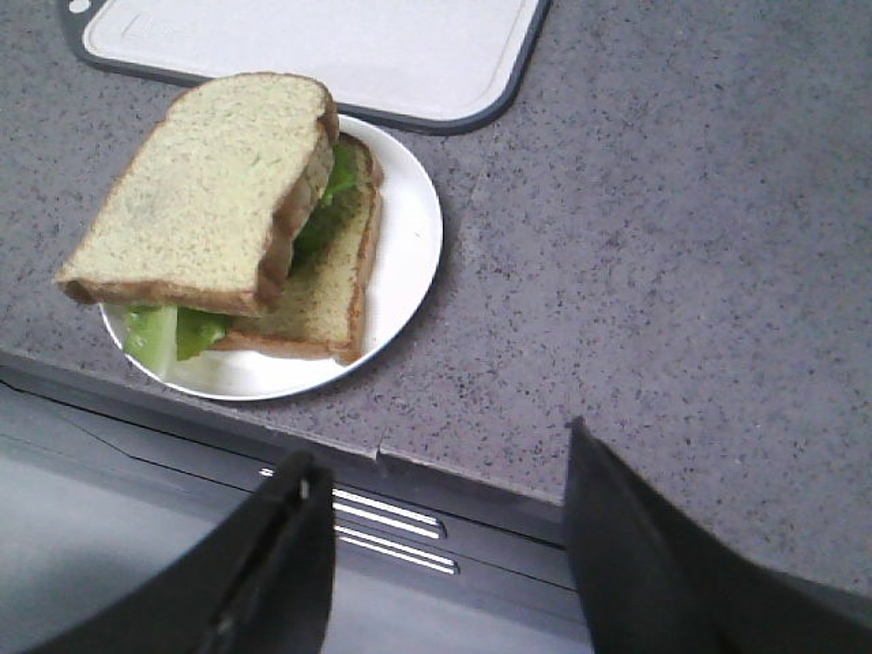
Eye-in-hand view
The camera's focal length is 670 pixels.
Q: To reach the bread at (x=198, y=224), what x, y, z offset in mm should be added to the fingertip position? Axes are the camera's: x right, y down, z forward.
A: (-110, -72, 193)
